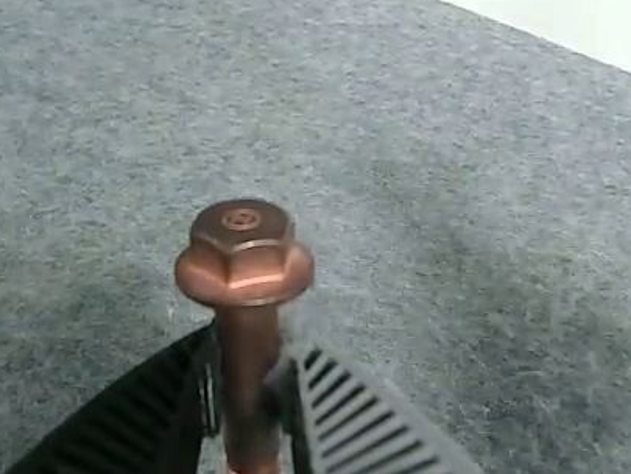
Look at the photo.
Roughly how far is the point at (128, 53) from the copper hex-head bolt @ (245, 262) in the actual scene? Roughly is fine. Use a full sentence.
The estimated distance from the copper hex-head bolt @ (245, 262) to the point at (128, 53) is 0.31 meters.

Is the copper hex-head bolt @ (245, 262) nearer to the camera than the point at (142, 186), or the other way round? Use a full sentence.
In the depth comparison of the point at (142, 186) and the copper hex-head bolt @ (245, 262), the closer one is the copper hex-head bolt @ (245, 262).

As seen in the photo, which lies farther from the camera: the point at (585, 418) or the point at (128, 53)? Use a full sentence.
Comparing how far the point at (585, 418) and the point at (128, 53) are from the camera, the farther is the point at (128, 53).

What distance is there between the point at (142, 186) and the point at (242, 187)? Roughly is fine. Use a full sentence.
The point at (242, 187) lies at a distance from the point at (142, 186) of about 0.05 meters.

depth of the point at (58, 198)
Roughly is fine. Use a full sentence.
The depth at the point at (58, 198) is 0.31 meters.

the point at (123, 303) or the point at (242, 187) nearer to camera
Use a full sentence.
In this photo, of the point at (123, 303) and the point at (242, 187), the one closer to the camera is the point at (123, 303).

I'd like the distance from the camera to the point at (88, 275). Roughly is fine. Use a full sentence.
The camera is separated from the point at (88, 275) by 0.28 meters.

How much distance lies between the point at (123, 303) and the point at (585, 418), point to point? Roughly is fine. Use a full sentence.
The Euclidean distance from the point at (123, 303) to the point at (585, 418) measures 0.17 meters.

